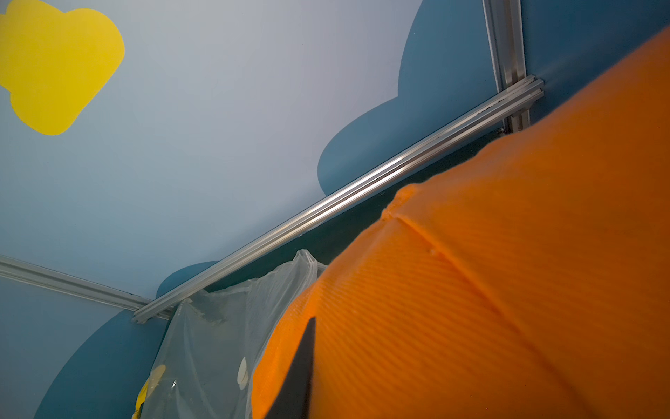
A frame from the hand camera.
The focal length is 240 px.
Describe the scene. A large piece of orange fabric with a seam fills the lower right, close to the camera. Behind it are pale panels with blue and yellow rounded shapes, framed by metal rails. Some clear plastic sheeting is visible at the lower left.
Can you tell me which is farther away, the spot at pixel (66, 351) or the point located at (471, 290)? the spot at pixel (66, 351)
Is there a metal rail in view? Yes, a silvery metal rail runs diagonally across the photo.
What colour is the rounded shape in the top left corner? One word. Yellow
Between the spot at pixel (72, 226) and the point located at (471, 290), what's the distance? 79.8 cm
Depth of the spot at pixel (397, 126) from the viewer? 47.1 cm
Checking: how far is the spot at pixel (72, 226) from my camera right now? 54.0 cm
